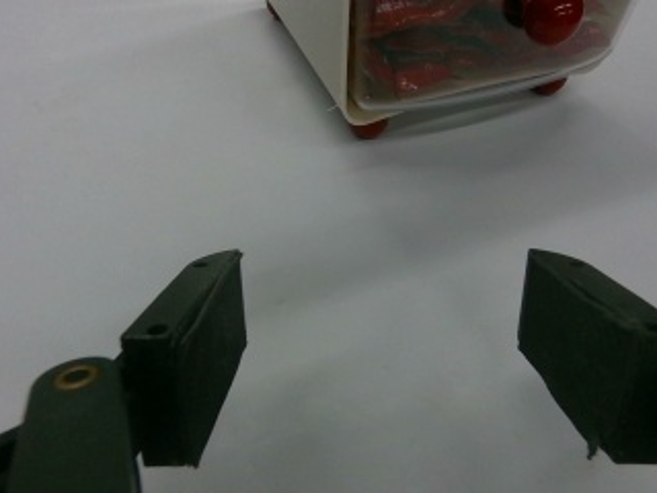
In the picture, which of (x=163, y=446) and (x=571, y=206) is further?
(x=571, y=206)

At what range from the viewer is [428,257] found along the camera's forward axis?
15.0cm

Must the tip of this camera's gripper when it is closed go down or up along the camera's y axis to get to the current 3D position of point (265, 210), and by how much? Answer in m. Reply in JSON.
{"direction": "up", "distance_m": 0.021}

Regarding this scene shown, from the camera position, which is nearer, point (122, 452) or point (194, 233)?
point (122, 452)

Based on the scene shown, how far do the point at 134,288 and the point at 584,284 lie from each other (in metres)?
0.13

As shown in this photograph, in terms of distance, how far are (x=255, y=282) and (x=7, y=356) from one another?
0.07 m

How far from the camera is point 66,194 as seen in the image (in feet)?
0.57

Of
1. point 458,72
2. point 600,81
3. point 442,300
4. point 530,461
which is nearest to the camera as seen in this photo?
point 530,461

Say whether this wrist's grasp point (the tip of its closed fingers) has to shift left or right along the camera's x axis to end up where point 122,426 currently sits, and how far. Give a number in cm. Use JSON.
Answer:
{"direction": "left", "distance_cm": 4.1}

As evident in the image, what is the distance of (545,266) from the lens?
86 millimetres

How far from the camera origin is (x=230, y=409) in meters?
0.12

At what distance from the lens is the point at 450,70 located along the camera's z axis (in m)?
0.16

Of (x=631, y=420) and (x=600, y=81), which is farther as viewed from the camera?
(x=600, y=81)

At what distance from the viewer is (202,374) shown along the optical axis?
76 mm

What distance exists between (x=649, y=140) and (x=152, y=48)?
0.25 meters

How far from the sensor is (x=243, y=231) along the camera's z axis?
15.9cm

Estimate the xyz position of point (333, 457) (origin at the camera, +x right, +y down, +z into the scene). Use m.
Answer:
(0.001, 0.053, 0.111)

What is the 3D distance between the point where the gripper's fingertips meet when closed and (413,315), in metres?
0.03

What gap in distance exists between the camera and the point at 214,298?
0.267 feet

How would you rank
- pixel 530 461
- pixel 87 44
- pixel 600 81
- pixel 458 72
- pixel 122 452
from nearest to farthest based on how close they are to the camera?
pixel 122 452, pixel 530 461, pixel 458 72, pixel 600 81, pixel 87 44

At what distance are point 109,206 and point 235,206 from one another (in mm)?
46

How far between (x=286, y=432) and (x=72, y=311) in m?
0.08

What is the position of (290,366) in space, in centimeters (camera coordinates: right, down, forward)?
(-1.1, 3.4, 12.6)

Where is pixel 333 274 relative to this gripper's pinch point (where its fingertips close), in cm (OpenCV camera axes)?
(-1.3, 0.1, 3.3)

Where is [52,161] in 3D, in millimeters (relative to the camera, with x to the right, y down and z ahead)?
(-112, -35, 185)

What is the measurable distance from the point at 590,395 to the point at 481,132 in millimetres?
142

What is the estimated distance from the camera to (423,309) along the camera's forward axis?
13.7 cm
